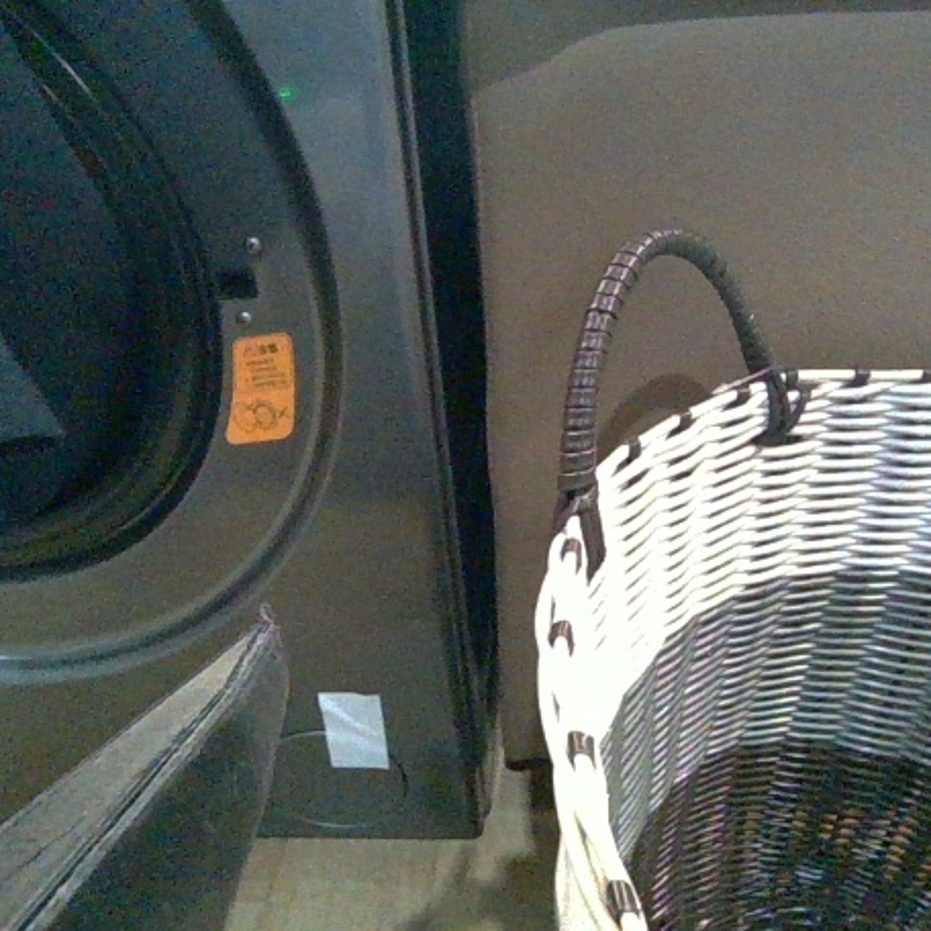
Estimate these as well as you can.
sideways offset of the basket at 860,568 from fingertips:
right 7 inches
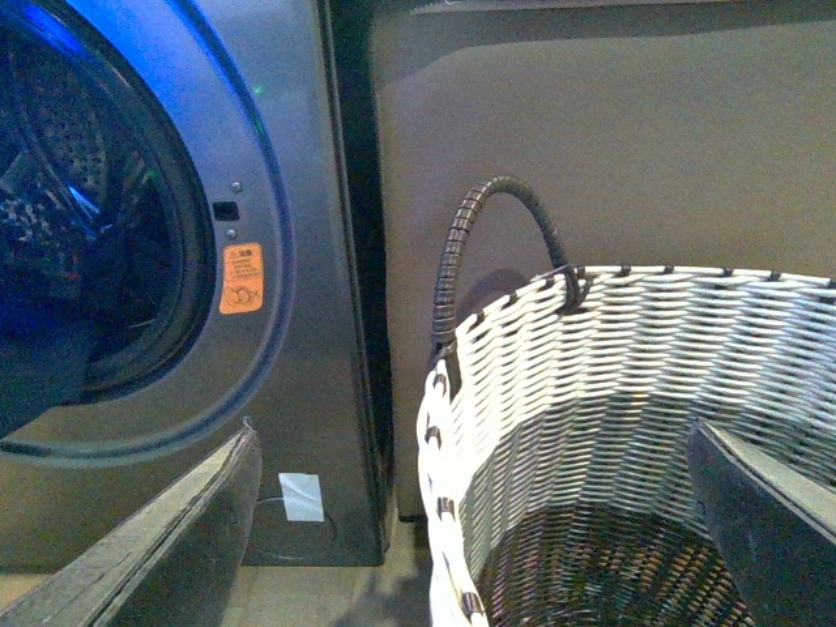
sideways offset of the woven basket at 626,354 from fingertips:
right 6 inches
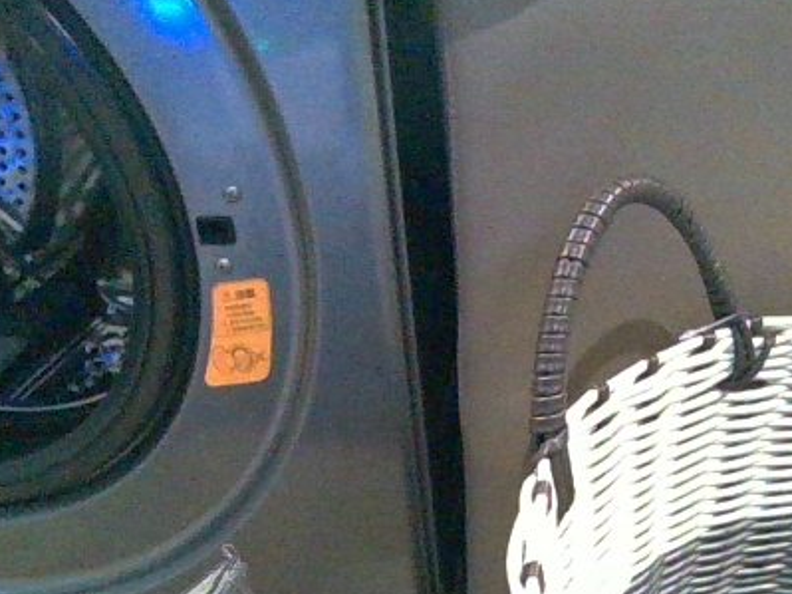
sideways offset of the woven basket at 791,487 from fingertips:
right 6 inches
